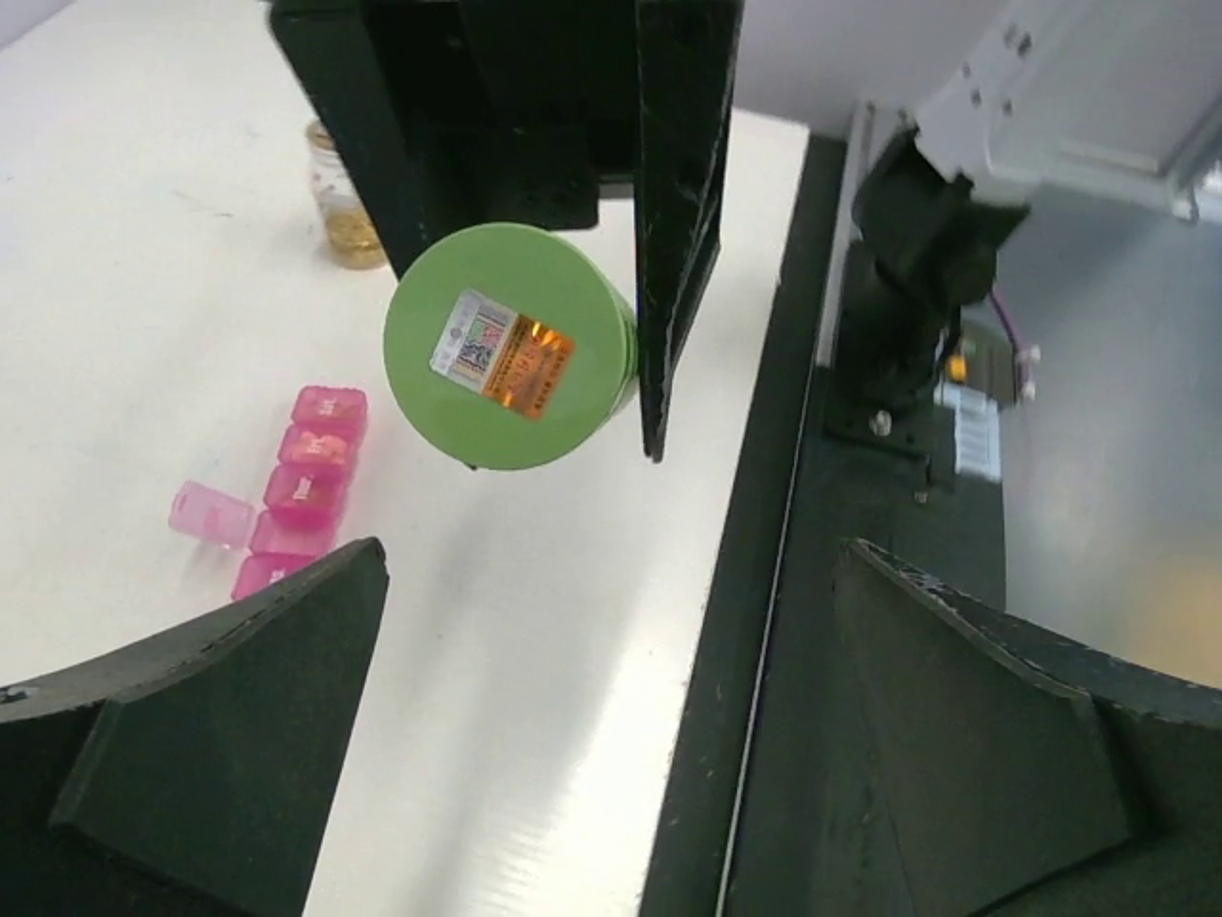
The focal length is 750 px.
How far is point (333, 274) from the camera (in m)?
0.530
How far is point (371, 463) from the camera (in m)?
0.447
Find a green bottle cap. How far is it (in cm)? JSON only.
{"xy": [510, 335], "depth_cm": 15.1}
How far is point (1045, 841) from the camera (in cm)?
7.7
